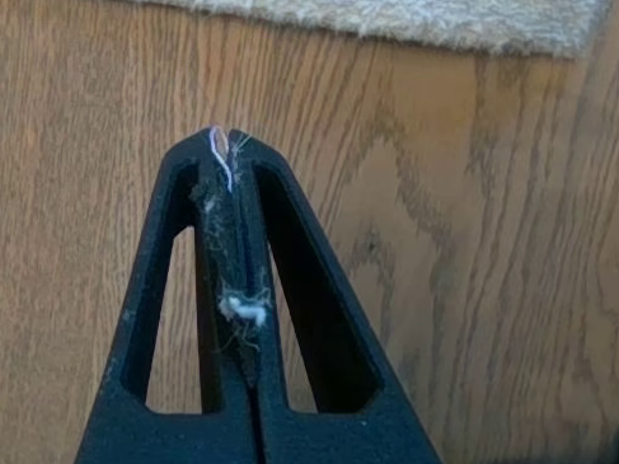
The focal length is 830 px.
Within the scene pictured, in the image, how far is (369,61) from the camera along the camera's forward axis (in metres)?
0.452

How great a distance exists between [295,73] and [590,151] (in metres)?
0.172

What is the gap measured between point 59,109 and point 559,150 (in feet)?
0.915

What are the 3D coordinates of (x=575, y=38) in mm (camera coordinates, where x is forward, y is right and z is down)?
(444, 130, -98)

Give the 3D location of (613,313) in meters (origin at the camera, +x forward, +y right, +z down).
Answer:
(0.548, 0.180, 0.049)

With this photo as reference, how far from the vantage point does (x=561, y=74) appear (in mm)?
471

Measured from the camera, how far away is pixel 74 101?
1.424 feet

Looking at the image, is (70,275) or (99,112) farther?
(70,275)

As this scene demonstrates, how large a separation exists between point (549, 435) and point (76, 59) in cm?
39.4

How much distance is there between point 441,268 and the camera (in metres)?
0.517

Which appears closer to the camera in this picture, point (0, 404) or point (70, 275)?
point (70, 275)

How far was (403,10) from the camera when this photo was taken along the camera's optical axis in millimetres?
413

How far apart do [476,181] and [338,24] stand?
0.134m

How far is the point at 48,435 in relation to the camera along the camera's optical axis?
53.5cm

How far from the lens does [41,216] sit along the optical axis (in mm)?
463

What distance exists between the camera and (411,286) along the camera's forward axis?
520 mm

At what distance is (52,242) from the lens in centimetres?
47.1

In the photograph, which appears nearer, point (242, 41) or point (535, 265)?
point (242, 41)

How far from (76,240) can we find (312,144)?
0.148m

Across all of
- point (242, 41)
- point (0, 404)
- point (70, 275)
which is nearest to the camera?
point (242, 41)

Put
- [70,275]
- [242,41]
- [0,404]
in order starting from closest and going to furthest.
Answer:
[242,41]
[70,275]
[0,404]

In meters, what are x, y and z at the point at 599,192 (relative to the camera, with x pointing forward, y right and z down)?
(0.507, 0.160, -0.023)

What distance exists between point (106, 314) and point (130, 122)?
12.7 cm
